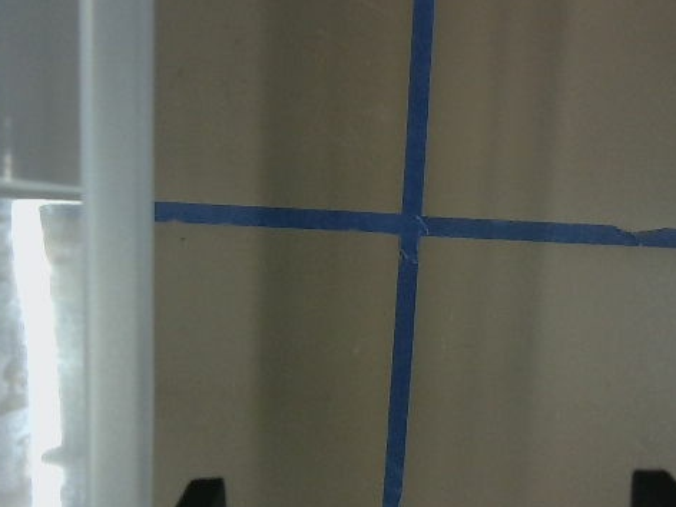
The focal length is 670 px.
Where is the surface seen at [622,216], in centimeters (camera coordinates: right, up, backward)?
(14.1, 1.8, -32.4)

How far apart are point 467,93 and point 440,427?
0.556 feet

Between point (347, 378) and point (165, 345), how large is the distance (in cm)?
9.3

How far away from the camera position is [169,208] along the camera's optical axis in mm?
329

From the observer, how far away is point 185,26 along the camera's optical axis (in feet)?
1.033

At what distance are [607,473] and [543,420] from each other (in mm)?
47

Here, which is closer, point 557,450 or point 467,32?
point 467,32

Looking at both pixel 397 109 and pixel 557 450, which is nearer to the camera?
pixel 397 109

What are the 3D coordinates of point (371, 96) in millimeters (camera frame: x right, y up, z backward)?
(16, 75, -318)

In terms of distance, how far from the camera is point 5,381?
345 millimetres

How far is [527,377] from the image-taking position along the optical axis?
339 millimetres

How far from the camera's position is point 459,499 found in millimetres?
351

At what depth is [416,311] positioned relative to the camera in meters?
0.334

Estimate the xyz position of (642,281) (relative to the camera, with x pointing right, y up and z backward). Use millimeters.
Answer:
(154, -14, -329)

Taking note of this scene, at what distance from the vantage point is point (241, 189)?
0.327m

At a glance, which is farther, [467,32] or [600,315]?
[600,315]

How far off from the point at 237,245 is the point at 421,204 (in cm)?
9.3

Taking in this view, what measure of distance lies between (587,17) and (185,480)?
306mm

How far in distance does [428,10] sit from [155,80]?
0.133 meters

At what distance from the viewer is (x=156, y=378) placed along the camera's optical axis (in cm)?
34.3

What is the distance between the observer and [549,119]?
317 mm
